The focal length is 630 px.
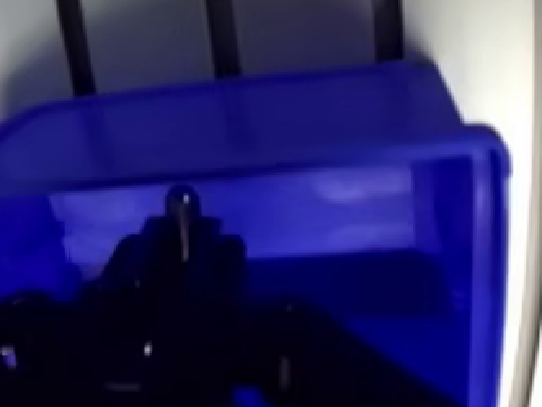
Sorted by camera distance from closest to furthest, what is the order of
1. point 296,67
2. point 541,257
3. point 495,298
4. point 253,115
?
point 495,298 < point 253,115 < point 296,67 < point 541,257

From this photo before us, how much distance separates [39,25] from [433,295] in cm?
15.9

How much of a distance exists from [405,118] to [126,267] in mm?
75

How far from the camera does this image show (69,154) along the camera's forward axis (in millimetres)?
149

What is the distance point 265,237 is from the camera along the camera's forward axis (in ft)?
0.696

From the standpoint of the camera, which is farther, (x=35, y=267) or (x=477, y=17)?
(x=35, y=267)

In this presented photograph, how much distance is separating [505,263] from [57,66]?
0.153 metres

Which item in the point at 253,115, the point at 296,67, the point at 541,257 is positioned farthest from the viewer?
the point at 541,257

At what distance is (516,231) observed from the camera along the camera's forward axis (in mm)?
202

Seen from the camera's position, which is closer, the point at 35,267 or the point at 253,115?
the point at 253,115

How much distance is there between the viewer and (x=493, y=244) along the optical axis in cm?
12.3

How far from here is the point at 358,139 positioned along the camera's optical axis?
4.94 inches

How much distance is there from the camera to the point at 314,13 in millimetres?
181

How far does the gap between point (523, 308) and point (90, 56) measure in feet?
0.585

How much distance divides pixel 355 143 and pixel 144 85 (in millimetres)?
96

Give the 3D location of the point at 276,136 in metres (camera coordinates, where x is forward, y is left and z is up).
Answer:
(0.136, -0.001, 0.015)

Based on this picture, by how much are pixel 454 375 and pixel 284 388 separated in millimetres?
73

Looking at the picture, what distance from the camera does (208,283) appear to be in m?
0.141

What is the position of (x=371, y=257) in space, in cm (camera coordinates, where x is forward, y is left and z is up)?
(21.1, -3.4, -1.8)

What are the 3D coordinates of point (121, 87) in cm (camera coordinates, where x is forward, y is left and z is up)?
(19.8, 4.9, 3.7)

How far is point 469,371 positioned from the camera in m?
0.147

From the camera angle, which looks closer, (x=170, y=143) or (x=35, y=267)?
(x=170, y=143)

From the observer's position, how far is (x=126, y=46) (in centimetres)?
19.2
